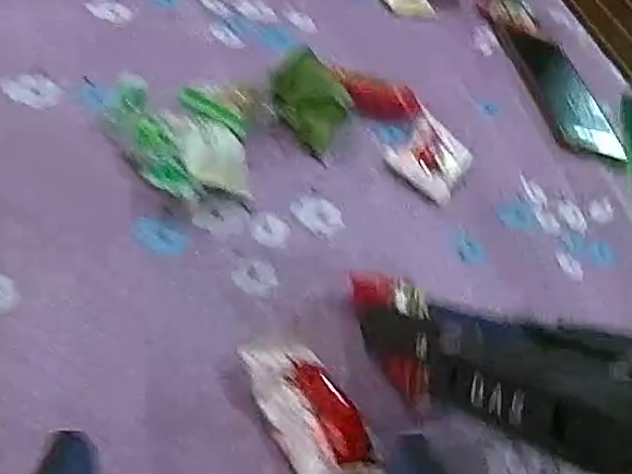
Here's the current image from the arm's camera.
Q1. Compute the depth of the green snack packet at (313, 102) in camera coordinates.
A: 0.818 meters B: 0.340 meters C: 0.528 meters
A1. B

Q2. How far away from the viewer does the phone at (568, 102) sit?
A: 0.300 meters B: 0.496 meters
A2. B

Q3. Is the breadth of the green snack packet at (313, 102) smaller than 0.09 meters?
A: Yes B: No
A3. A

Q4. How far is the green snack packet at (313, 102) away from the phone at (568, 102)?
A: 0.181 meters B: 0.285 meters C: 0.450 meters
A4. B

